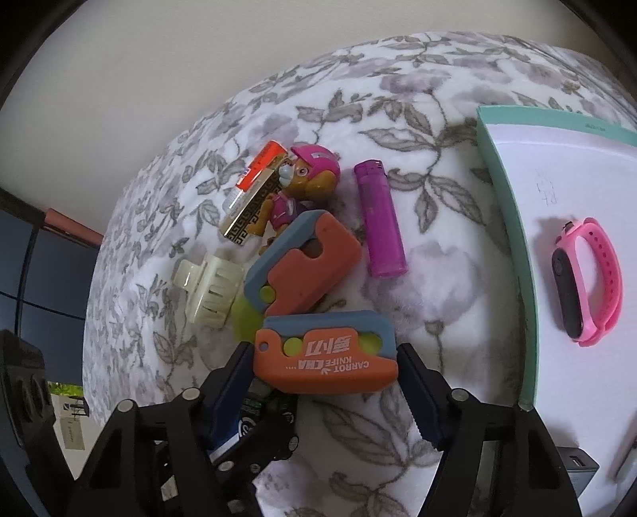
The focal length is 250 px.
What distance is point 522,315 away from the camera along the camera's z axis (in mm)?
92

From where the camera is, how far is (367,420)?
11.6 cm

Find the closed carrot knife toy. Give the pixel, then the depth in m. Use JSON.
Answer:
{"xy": [324, 352], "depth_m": 0.108}

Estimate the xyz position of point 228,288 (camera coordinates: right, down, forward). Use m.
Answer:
(-0.069, 0.006, 0.171)

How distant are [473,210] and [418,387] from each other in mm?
102

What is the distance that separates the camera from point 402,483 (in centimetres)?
9.5

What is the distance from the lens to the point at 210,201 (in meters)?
0.225

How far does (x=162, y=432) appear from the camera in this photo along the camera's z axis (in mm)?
56

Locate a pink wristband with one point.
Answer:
(589,278)

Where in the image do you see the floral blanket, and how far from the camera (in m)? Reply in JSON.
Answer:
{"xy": [418, 278], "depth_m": 0.125}

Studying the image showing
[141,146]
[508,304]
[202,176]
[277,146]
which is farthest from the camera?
[141,146]

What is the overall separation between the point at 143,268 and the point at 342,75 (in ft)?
1.122

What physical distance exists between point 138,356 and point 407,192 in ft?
1.116

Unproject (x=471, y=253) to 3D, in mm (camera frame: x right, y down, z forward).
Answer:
(80, -14, 114)

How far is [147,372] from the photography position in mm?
219

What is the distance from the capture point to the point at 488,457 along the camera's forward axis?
80 millimetres

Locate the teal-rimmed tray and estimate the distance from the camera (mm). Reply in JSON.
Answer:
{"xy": [515, 223], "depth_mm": 88}

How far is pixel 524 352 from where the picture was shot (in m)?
0.089

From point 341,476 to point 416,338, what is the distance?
9.4 centimetres

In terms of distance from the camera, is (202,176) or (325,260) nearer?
(325,260)

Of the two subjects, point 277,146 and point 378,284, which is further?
point 277,146
